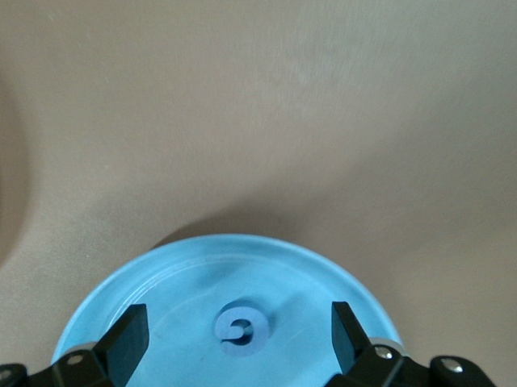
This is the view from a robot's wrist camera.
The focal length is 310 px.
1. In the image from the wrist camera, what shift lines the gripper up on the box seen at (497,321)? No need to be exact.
I'd need a view that shows the box, and this one doesn't.
